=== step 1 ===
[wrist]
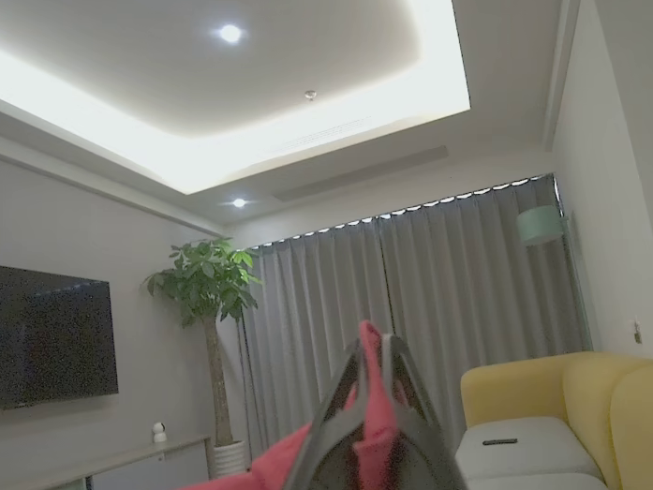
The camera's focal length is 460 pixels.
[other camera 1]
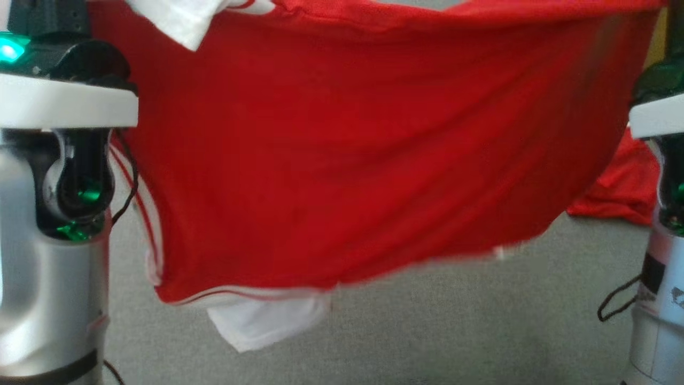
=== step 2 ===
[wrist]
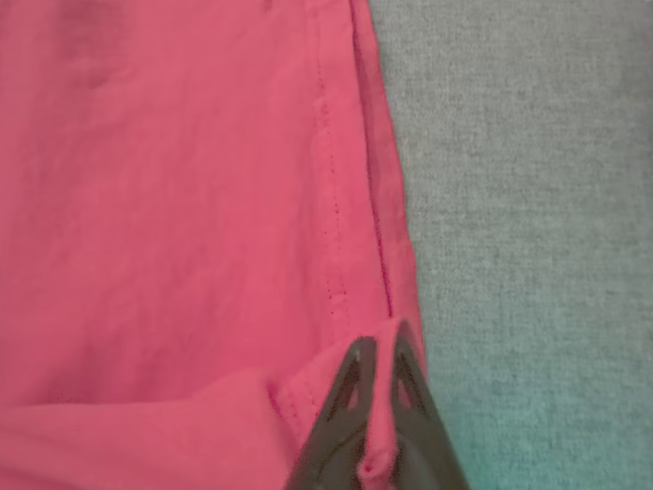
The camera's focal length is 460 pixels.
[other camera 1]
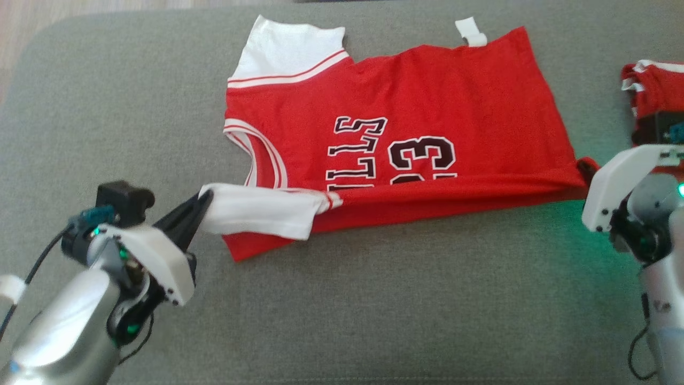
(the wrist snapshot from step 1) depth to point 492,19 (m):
2.5
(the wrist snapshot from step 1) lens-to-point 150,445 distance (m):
3.0
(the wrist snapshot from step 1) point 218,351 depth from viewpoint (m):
3.8
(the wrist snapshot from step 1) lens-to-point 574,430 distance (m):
2.1
